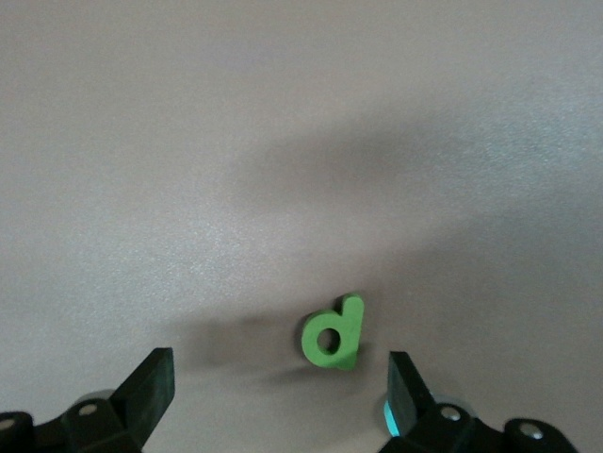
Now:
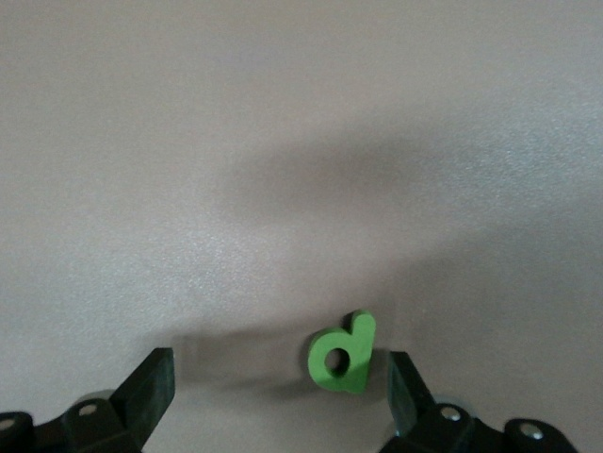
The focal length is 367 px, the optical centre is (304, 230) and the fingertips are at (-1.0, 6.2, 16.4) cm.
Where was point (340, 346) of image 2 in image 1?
[331, 326]
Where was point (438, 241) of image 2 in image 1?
[423, 228]
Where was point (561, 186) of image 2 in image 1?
[538, 176]
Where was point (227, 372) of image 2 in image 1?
[227, 355]
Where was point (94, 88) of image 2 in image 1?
[99, 86]
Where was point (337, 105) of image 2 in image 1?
[328, 101]
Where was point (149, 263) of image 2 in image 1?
[153, 251]
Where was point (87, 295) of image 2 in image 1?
[96, 282]
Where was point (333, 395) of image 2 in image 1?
[325, 372]
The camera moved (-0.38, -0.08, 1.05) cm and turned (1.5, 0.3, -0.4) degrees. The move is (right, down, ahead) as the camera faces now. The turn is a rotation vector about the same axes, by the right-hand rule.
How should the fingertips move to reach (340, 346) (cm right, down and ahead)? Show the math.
In image 1: (331, 326)
Lens distortion: small
Corrected for the turn = (331, 326) rotated by (-1.5, -0.3, 0.4) degrees = (329, 336)
Disparity in x = 329 - 340 = -11 px
Pixels from centre = 329 - 304 = 25 px
Depth = (focal length * move right - pixels from centre * move ahead) / disparity = (367 * (-0.38) - 25 * 1.05) / (-11) = (-139.46 - 26.25) / (-11) = -165.71 / (-11) = 15.1 cm
Right of the camera = (x - centre x) * depth / focal length = (340 - 304) * 15.1 / 367 = 1.5 cm
Down from the camera = (y - centre y) * depth / focal length = (346 - 230) * 15.1 / 367 = 4.8 cm
From the fingertips = (right, down, depth) - fingertips = (1.5, 4.8, 15.1) - (-1.0, 6.2, 16.4) = (2.5, -1.4, -1.3) cm
Between the fingers? maybe
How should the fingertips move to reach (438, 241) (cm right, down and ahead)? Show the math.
In image 1: (423, 228)
Lens distortion: small
Corrected for the turn = (423, 228) rotated by (-1.5, -0.3, 0.4) degrees = (421, 238)
Disparity in x = 421 - 438 = -17 px
Pixels from centre = 421 - 304 = 117 px
Depth = (focal length * move right - pixels from centre * move ahead) / disparity = (367 * (-0.38) - 117 * 1.05) / (-17) = (-139.46 - 122.85) / (-17) = -262.31 / (-17) = 15.4 cm
Right of the camera = (x - centre x) * depth / focal length = (438 - 304) * 15.4 / 367 = 5.6 cm
Down from the camera = (y - centre y) * depth / focal length = (241 - 230) * 15.4 / 367 = 0.5 cm
From the fingertips = (right, down, depth) - fingertips = (5.6, 0.5, 15.4) - (-1.0, 6.2, 16.4) = (6.6, -5.7, -1.0) cm
Between the fingers? no
